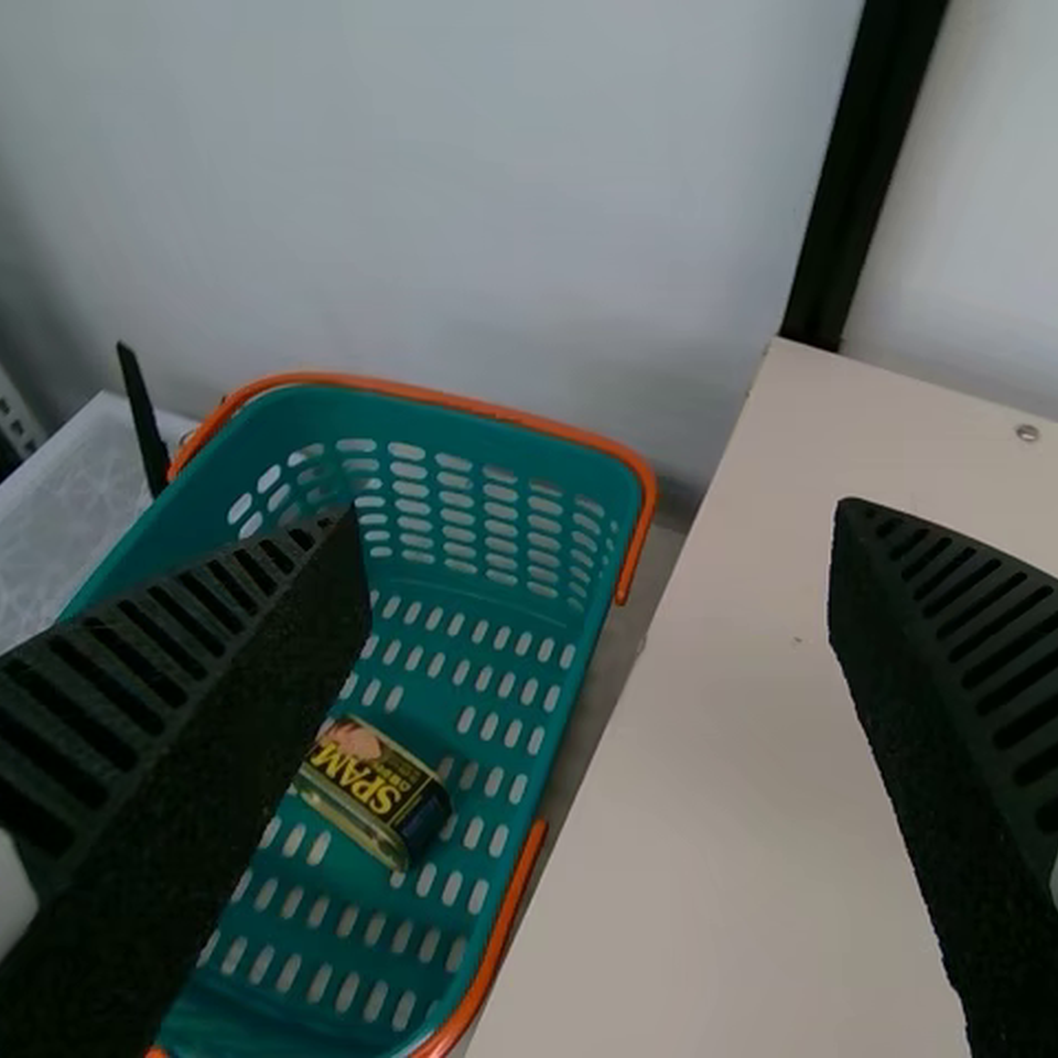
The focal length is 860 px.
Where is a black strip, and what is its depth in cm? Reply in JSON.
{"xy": [898, 34], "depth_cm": 41.5}
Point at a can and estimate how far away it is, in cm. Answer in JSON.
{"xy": [373, 787], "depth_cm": 53.0}
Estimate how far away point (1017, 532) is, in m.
0.476
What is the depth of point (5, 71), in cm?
69.6
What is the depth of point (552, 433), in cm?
55.6
